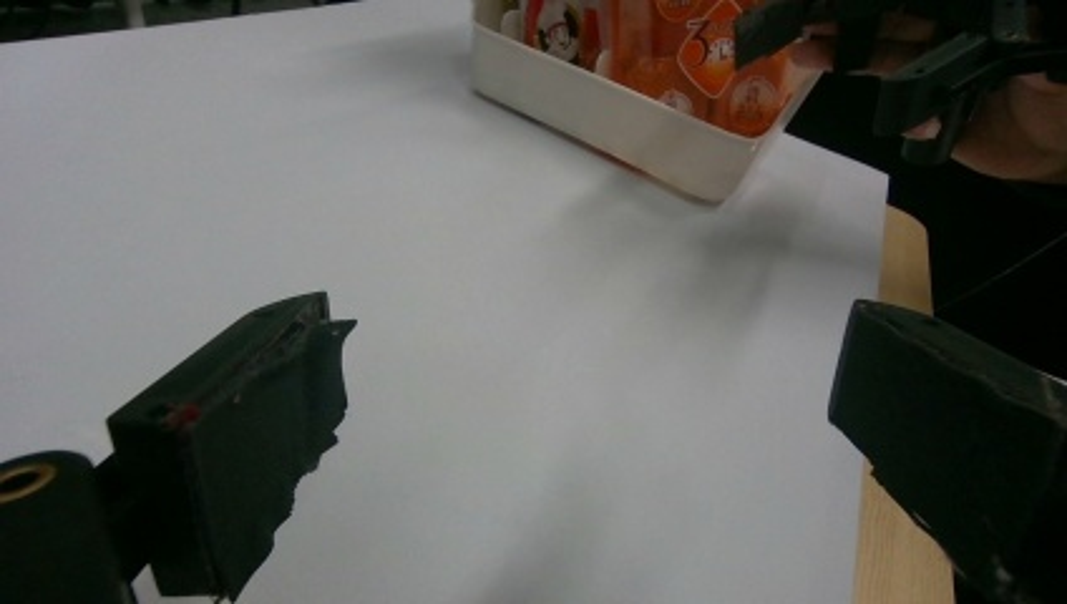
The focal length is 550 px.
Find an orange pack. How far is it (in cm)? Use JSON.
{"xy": [673, 33], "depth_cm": 33.3}
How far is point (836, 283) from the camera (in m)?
0.330
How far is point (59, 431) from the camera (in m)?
0.157
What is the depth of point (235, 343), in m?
0.073
